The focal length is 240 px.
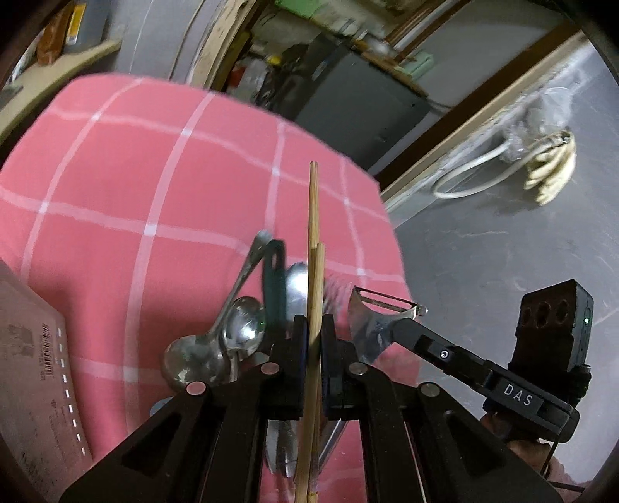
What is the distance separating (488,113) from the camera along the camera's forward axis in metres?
0.462

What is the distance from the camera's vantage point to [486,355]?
1.667ft

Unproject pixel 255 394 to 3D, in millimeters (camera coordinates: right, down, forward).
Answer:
(-18, 43, 67)

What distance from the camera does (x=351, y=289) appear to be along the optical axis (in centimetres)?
25.0

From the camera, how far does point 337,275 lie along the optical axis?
0.811ft

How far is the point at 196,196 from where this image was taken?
181mm

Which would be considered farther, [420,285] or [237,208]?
[420,285]

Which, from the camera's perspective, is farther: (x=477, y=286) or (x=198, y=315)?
(x=477, y=286)

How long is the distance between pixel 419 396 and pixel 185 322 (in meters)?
0.150

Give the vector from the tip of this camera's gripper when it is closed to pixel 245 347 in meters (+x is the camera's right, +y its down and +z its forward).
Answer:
(-0.046, 0.026, 0.025)

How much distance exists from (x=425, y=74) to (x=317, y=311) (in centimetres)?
143.8

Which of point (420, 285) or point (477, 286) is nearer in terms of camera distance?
point (477, 286)

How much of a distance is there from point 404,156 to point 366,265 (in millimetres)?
672

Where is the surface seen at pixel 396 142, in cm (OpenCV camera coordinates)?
(41.3, -57.1, 98.9)

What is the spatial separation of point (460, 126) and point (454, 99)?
37.1 centimetres

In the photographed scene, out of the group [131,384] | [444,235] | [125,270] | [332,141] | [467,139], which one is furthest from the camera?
[332,141]

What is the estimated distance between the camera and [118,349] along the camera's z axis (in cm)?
11.0

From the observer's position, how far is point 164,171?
16.8cm

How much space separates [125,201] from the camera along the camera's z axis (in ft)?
0.467

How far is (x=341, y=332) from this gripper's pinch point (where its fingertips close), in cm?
9.7

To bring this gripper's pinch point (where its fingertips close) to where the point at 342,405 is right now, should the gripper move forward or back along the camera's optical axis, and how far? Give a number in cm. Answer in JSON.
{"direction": "back", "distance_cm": 6.2}

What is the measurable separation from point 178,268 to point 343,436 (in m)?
0.200

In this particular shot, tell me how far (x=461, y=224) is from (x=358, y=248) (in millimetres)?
592

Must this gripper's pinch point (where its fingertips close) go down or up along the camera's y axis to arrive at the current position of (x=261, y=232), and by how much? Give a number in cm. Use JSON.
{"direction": "up", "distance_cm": 6.0}

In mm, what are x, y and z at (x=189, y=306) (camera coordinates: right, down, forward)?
(-88, 33, 154)

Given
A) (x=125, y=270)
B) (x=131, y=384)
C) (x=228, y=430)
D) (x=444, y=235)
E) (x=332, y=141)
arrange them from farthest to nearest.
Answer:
(x=332, y=141), (x=444, y=235), (x=125, y=270), (x=131, y=384), (x=228, y=430)

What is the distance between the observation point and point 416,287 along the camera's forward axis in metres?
0.793
